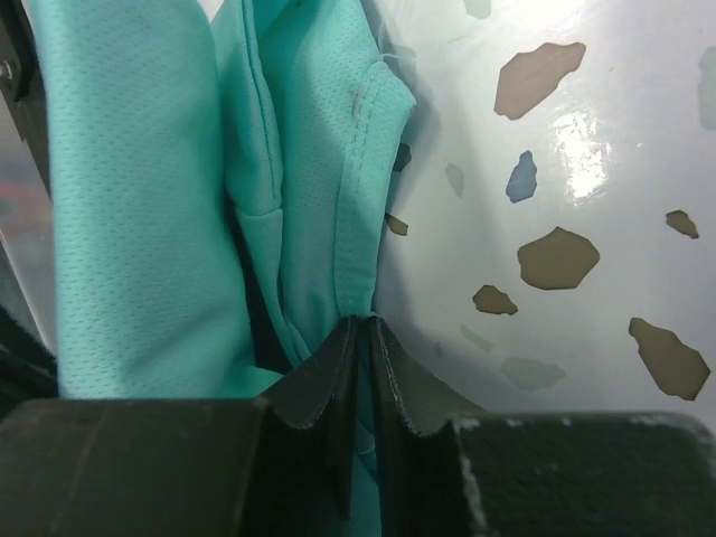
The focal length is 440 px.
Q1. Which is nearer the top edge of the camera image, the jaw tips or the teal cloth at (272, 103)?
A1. The teal cloth at (272, 103).

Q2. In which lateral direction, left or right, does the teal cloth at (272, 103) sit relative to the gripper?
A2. Left.

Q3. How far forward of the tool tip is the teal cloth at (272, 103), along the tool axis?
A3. ~36 millimetres.

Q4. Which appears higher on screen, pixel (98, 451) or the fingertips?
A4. The fingertips.

